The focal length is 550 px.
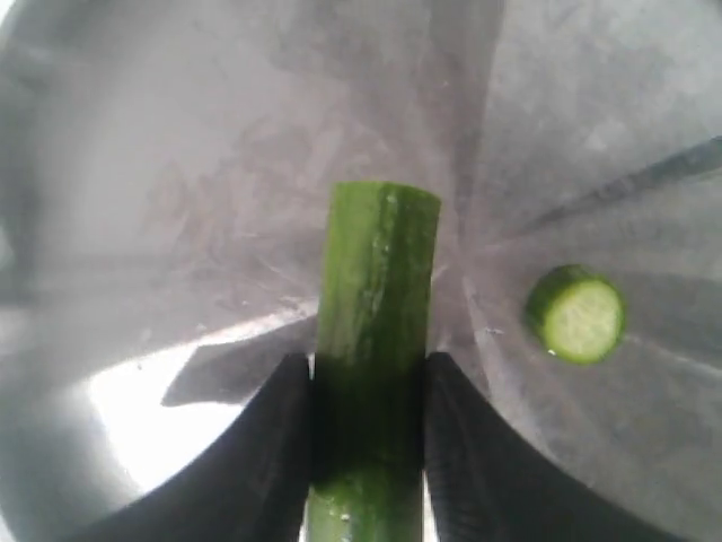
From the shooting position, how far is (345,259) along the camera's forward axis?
111 mm

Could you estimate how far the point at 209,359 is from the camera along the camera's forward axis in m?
0.153

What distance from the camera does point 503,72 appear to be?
0.522 feet

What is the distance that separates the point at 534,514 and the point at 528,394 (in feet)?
0.317

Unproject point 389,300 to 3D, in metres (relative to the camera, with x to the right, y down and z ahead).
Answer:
(0.006, 0.011, 0.108)

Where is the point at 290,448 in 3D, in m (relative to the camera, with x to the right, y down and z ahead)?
(-0.011, 0.032, 0.088)

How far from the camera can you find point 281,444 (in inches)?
3.25

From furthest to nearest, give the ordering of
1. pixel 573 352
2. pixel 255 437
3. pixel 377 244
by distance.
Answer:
1. pixel 573 352
2. pixel 377 244
3. pixel 255 437

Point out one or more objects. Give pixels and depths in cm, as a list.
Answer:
- plate (170, 169): 15.6 cm
- vegetable (375, 317): 10.7 cm

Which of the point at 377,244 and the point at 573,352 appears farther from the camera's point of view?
the point at 573,352

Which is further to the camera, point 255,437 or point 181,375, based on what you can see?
point 181,375

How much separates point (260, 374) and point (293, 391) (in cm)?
5.8

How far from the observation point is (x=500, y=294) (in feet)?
0.520

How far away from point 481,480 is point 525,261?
3.81 inches

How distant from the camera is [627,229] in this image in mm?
159

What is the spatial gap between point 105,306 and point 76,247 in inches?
0.70

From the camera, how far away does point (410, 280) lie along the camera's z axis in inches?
4.33

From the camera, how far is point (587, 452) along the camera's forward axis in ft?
0.505
